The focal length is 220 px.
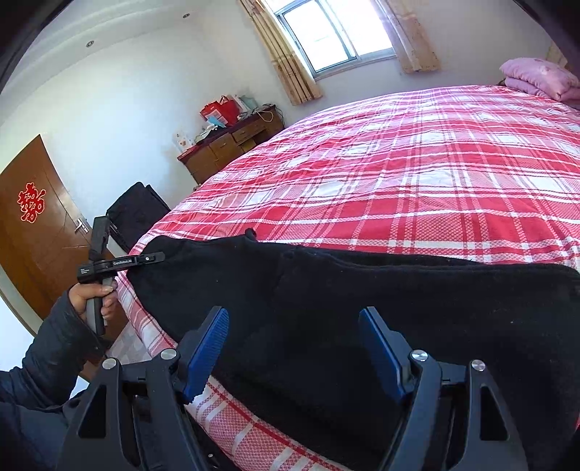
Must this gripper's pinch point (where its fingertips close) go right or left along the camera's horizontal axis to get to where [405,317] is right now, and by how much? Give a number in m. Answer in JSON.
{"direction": "right", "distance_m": 0.068}

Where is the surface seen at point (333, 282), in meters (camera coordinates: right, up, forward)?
(0.032, -0.025, 0.168)

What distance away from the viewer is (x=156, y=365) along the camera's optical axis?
0.063 meters

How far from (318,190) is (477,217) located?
227 millimetres

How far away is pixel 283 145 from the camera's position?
70.6 cm

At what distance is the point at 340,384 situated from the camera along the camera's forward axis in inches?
4.30

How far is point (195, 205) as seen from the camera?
57.6 centimetres

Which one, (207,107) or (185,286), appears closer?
(185,286)

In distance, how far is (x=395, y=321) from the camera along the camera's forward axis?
12.0cm

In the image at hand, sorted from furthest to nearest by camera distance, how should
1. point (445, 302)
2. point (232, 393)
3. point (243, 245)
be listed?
point (243, 245)
point (232, 393)
point (445, 302)

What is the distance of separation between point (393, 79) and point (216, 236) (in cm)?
207.7

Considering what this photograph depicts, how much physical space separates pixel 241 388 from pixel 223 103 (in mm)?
2617

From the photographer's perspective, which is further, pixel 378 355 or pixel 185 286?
pixel 185 286

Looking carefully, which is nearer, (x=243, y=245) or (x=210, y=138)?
(x=243, y=245)

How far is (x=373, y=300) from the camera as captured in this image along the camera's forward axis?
140 millimetres

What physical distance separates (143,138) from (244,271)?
7.355 ft

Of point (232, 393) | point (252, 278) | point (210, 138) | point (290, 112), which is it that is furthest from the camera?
point (290, 112)

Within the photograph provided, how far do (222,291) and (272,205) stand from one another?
173 millimetres

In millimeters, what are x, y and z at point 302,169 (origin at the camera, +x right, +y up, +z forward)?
(23, 160, 429)

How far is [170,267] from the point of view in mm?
323

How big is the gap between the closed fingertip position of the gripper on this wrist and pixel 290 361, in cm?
3.9

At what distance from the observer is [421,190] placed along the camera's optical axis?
0.702ft

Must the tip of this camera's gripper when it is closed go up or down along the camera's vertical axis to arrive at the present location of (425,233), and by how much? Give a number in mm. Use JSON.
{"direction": "up", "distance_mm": 50}

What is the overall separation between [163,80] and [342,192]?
103.48 inches

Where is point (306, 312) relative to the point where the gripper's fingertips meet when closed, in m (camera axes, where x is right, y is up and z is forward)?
(0.010, -0.010, 0.031)

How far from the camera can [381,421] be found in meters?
0.082

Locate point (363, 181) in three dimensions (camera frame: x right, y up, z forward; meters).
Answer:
(0.100, 0.094, 0.290)
